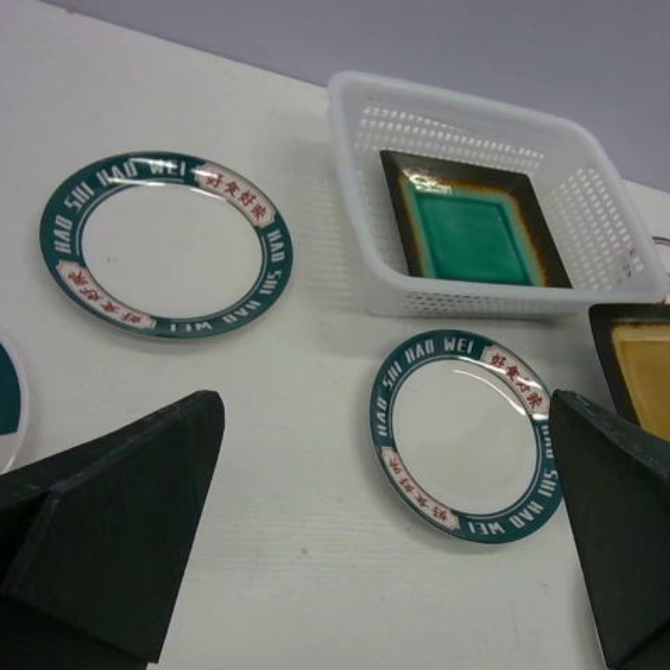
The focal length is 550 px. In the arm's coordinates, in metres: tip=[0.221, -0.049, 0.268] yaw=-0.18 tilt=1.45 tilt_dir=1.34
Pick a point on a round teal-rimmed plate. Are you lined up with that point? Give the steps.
Round teal-rimmed plate: at (466, 433)
Going straight down, the gripper lands at: (245, 567)
Gap right in the picture ≈ 0.178 m
Gap up in the picture ≈ 0.126 m
Picture right, in the arm's axes = (cos(yaw), sin(yaw)) = (cos(-0.18), sin(-0.18)) = (0.984, -0.179)
Picture up, in the arm's axes = (-sin(yaw), cos(yaw)) = (0.179, 0.984)
Move = gap right × picture right + gap up × picture up = 0.178 × (0.984, -0.179) + 0.126 × (0.179, 0.984) = (0.198, 0.092) m
New position = tip + move = (0.221, -0.049) + (0.198, 0.092) = (0.419, 0.043) m
Length of the move = √(0.198² + 0.092²) = 0.218 m
Lined up (within 0.02 m)? 0.218 ≥ 0.02, so no
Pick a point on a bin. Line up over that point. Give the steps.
Bin: at (374, 267)
Going straight down, the gripper lands at: (245, 567)
Gap right in the picture ≈ 0.056 m
Gap up in the picture ≈ 0.211 m
Picture right, in the arm's axes = (cos(yaw), sin(yaw)) = (cos(-0.18), sin(-0.18)) = (0.984, -0.179)
Picture up, in the arm's axes = (-sin(yaw), cos(yaw)) = (0.179, 0.984)
Move = gap right × picture right + gap up × picture up = 0.056 × (0.984, -0.179) + 0.211 × (0.179, 0.984) = (0.093, 0.198) m
New position = tip + move = (0.221, -0.049) + (0.093, 0.198) = (0.314, 0.149) m
Length of the move = √(0.093² + 0.198²) = 0.219 m
Lined up before moving (within 0.02 m)? 0.219 ≥ 0.02, so no
